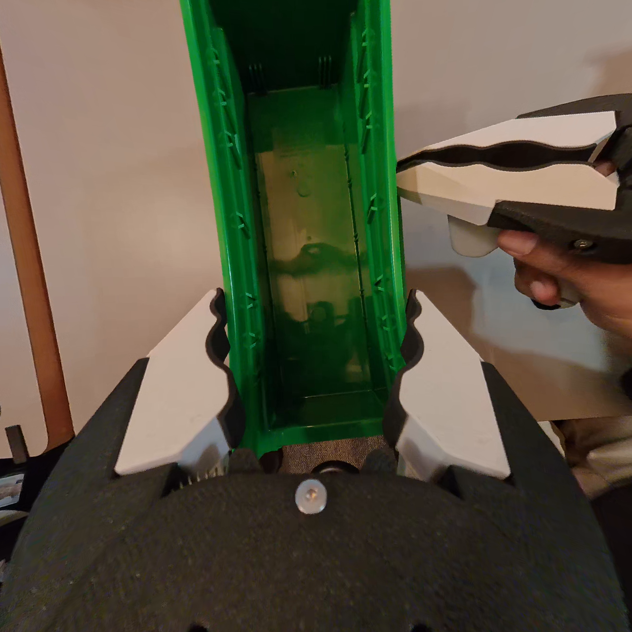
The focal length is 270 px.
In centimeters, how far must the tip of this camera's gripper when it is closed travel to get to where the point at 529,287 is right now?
14.5

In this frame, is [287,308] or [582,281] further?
[287,308]

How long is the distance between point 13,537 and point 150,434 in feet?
2.43

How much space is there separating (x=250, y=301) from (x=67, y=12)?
15.78 inches

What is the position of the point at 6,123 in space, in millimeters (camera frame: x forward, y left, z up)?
(298, 349, 216)

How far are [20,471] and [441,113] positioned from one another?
3.001 feet

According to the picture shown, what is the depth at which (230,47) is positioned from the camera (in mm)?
183

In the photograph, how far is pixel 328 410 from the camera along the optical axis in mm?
185

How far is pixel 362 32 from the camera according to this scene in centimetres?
14.8

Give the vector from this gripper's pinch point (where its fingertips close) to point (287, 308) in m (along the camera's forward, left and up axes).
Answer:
(0.058, 0.022, -0.009)

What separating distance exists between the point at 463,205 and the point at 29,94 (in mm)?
460

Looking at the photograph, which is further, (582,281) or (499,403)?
(582,281)

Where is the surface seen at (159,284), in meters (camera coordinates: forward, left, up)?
(0.290, 0.171, 0.034)

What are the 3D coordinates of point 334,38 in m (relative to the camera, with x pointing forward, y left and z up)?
(0.182, -0.013, 0.190)

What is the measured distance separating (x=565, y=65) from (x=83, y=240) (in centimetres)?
49.6

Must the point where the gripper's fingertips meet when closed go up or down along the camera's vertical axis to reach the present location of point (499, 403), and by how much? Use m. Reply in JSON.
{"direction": "down", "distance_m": 0.038}

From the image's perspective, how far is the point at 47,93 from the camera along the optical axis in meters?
0.29

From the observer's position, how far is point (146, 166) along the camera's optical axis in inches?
11.09

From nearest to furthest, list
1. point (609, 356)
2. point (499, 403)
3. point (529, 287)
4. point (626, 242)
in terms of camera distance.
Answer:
point (499, 403) < point (626, 242) < point (529, 287) < point (609, 356)

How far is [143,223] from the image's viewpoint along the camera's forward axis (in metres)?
0.29

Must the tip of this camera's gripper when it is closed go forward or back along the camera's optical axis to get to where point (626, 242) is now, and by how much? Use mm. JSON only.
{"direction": "back", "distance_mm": 52}

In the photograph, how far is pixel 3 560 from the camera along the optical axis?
0.45 m

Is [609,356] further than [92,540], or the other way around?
[609,356]

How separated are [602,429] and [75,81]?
2.560 feet

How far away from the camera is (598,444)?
368 millimetres

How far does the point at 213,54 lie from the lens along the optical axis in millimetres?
149

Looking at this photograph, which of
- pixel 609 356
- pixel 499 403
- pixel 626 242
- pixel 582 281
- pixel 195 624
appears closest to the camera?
pixel 195 624
